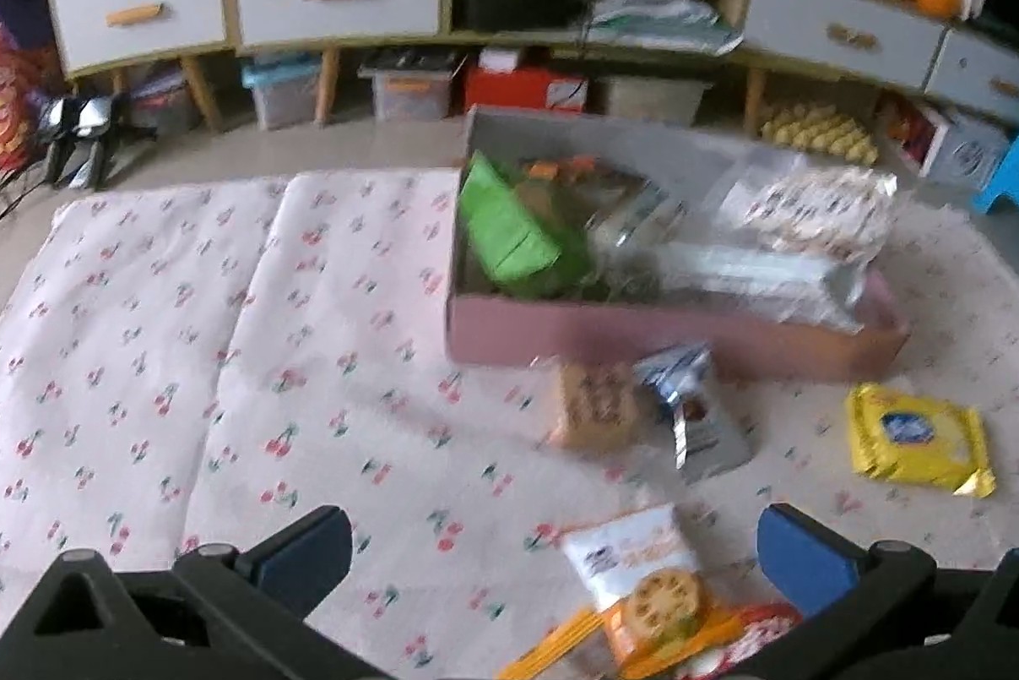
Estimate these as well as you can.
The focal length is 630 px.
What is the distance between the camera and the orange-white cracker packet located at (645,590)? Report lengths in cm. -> 21.9 centimetres or so.
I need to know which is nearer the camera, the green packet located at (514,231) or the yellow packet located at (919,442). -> The green packet is closer.
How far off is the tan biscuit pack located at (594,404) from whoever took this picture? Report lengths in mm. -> 273 millimetres or so.
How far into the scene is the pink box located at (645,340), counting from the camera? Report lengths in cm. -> The pink box located at (645,340) sits about 29.7 centimetres away.
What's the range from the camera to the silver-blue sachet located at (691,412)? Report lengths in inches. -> Roughly 11.3 inches.
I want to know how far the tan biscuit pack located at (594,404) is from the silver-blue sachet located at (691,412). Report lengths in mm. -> I get 48 millimetres.
